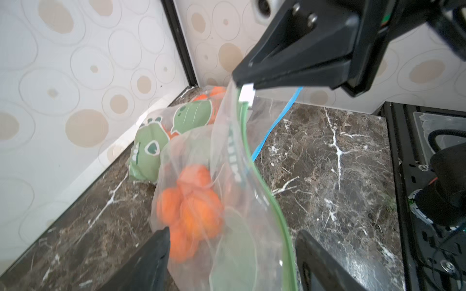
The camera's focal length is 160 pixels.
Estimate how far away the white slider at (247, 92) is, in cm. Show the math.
Actual size ≈ 1.5 cm
Edge pixels: (245, 102), (250, 83)
Apparent size = √((250 − 245)² + (102 − 83)²) = 20 px
Depth = focal length × actual size ÷ apparent size = 160 × 1.5 ÷ 20 = 12.0 cm
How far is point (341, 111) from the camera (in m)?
0.50
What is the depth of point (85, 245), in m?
0.36
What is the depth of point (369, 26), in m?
0.09
